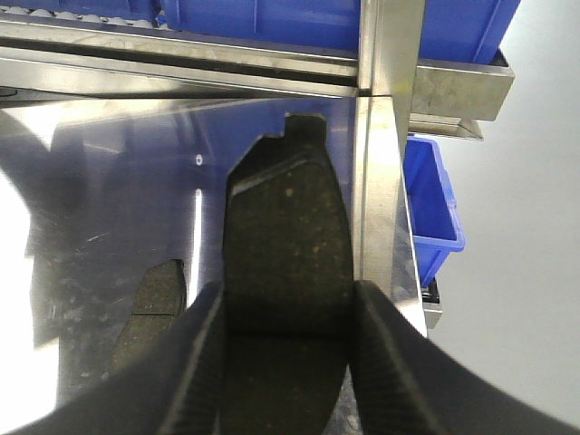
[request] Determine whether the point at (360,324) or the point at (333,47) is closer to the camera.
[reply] the point at (360,324)
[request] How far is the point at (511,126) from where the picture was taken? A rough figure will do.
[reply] approx. 1838 mm
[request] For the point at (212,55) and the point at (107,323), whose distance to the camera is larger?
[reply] the point at (212,55)
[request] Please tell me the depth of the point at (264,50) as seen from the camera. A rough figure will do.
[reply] approx. 562 mm
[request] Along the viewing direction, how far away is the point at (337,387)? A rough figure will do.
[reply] approx. 121 mm
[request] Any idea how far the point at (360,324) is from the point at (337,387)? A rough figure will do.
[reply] approx. 26 mm
